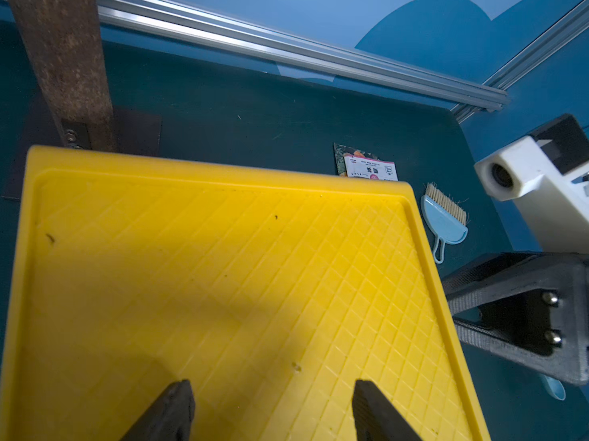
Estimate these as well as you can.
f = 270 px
Q1. Which of the two, the spot at 233,376 or the flat white-labelled seed bag at 367,166, is further from the camera? Tell me briefly.
A1. My answer is the flat white-labelled seed bag at 367,166.

Q2. Distance of the spot at 451,246 from the lens? No need to be exact. Tell me briefly.
A2. The camera is 21 inches from the spot at 451,246.

Q3. Determine whether the spot at 386,294 is positioned farther from the camera than the spot at 122,215. Answer yes or no.
A3. Yes

Q4. Is the spot at 571,267 more than 3 inches from where the picture was taken? Answer yes or no.
A4. Yes

Q5. The spot at 571,267 to the flat white-labelled seed bag at 367,166, how far? No need to be exact. Tell me briefly.
A5. The distance is about 14 inches.

Q6. Distance of the spot at 233,376 relative to the spot at 426,362? No need to be exact. Tell me briefly.
A6. About 4 inches apart.

Q7. From this vantage point, how far off is the spot at 40,31? No need to be exact. Tell me briefly.
A7. 7 inches from the camera.

Q8. how far is the spot at 122,215 from the spot at 451,246 in real life
No need to be exact. Tell me briefly.
A8. roughly 22 inches

